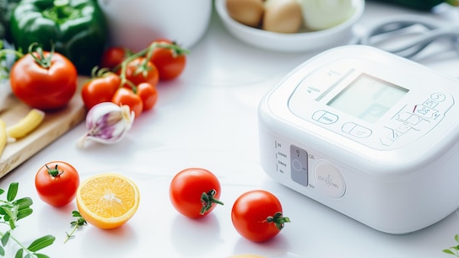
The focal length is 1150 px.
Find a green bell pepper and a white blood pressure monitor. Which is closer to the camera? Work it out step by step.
Green bell pepper: at (62, 27), depth ≈ 101.7 cm
White blood pressure monitor: at (375, 137), depth ≈ 85.4 cm
Comparison: 85.4 < 101.7
Closer: white blood pressure monitor
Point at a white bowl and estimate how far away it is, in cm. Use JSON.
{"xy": [289, 39], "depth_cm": 105.3}
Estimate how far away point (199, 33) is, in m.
1.086
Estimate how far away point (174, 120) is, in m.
0.991
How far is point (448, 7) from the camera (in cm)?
114.0
